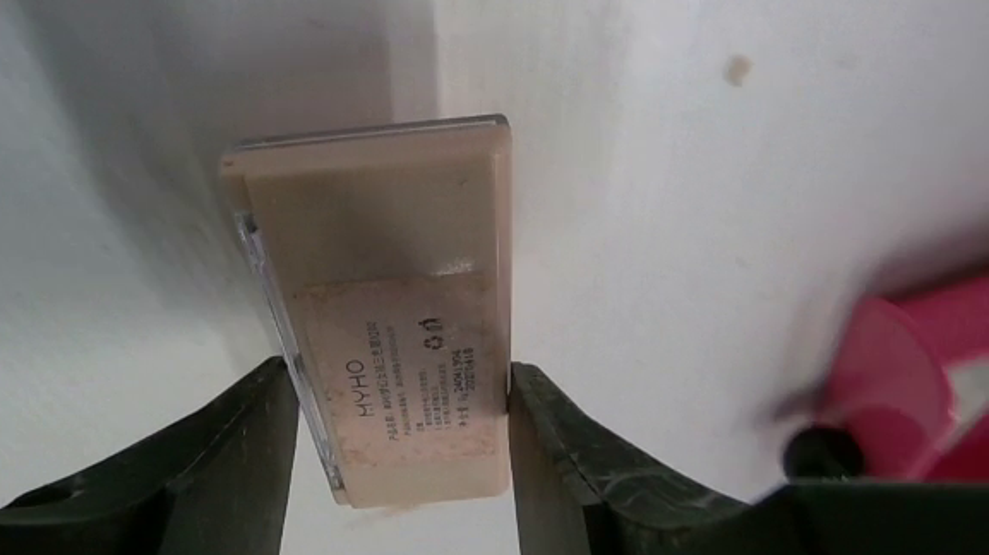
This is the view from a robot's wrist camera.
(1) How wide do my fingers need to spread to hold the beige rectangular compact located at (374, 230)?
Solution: 0.043 m
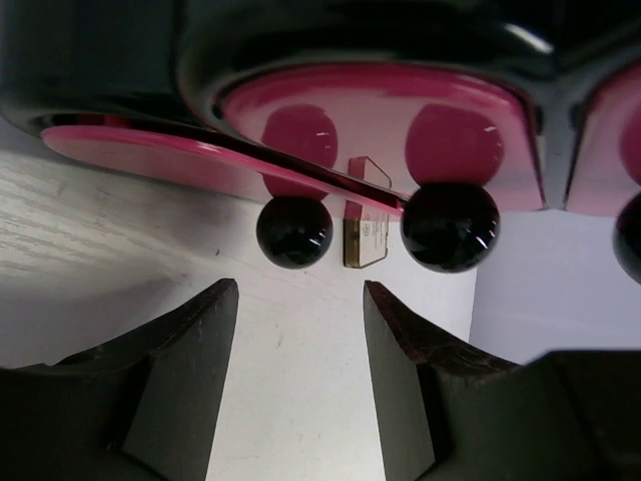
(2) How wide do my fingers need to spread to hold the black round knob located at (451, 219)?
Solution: 0.026 m
